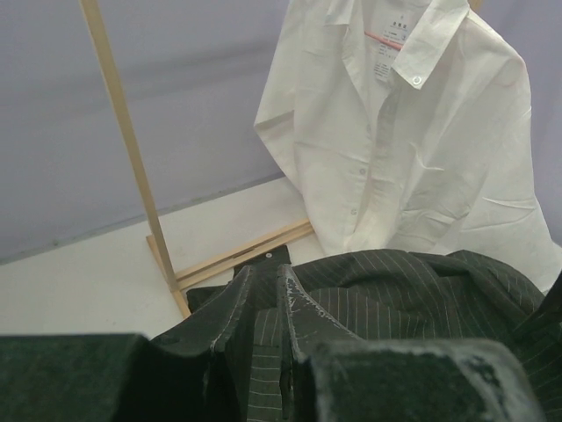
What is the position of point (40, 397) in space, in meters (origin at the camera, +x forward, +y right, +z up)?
(0.029, -0.021, -0.016)

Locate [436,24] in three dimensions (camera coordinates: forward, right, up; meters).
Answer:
(0.397, 0.178, 0.223)

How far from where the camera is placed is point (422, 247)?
1.919 feet

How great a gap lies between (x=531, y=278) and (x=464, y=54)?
1.025 feet

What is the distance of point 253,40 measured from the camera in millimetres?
654

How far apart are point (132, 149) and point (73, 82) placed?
0.871 ft

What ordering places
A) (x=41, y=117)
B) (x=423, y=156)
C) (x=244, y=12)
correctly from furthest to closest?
(x=244, y=12) → (x=41, y=117) → (x=423, y=156)

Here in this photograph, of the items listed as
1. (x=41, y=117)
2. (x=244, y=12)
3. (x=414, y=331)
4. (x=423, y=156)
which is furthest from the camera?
(x=244, y=12)

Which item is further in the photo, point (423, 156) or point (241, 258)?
point (241, 258)

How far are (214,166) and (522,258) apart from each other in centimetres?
60.9

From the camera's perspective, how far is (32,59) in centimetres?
50.2

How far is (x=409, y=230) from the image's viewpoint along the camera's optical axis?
1.890ft

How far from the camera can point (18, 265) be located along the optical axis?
2.054ft

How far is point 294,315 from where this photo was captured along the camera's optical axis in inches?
3.47

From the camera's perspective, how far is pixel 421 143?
509mm

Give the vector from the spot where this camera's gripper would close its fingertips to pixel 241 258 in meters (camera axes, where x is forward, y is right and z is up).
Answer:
(0.496, -0.075, -0.059)

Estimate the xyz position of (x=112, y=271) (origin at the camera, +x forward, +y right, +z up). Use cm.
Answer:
(62.9, -32.0, -10.6)

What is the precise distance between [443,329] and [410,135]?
298 millimetres

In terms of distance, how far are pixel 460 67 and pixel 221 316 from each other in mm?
461

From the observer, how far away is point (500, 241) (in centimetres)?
44.8

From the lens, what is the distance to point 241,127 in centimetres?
75.9

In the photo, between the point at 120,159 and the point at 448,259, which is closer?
the point at 448,259

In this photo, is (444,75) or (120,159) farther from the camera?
(120,159)

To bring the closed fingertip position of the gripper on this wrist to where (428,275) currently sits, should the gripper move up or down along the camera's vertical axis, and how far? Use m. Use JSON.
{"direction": "down", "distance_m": 0.044}

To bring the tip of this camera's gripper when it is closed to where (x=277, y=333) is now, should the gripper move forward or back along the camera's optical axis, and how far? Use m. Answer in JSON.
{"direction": "forward", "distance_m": 0.226}

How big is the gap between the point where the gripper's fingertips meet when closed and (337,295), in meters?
0.28

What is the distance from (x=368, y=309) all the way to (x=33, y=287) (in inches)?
22.79
